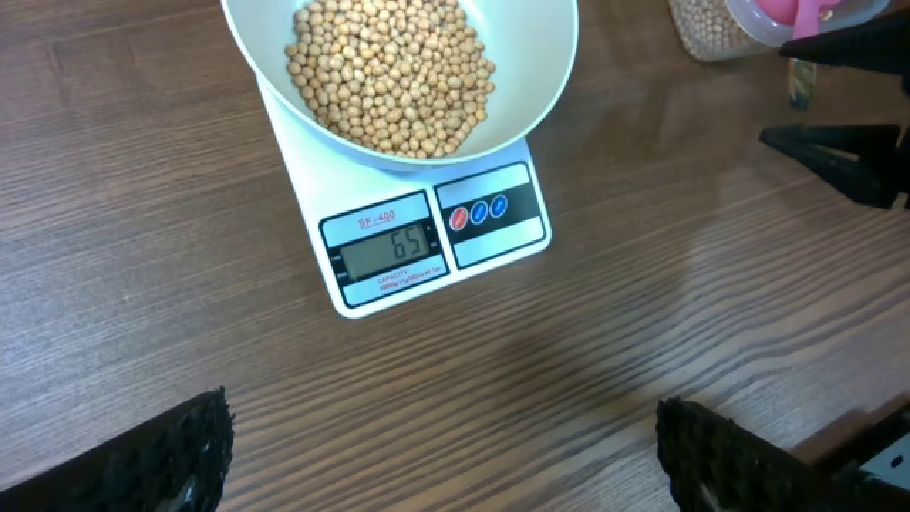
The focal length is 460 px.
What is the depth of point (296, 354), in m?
0.28
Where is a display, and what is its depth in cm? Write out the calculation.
Position in the image: (395, 248)
Edges: (346, 265), (425, 238)
Apparent size = sqrt((425 - 346)^2 + (265 - 238)^2) = 83 px
Physical size: about 5.1 cm
Distance = focal length * physical size / apparent size = 460 * 5.1 / 83 = 28.3 cm
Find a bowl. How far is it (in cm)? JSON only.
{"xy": [526, 27], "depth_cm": 26.8}
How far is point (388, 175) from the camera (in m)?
0.28
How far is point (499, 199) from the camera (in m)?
0.30
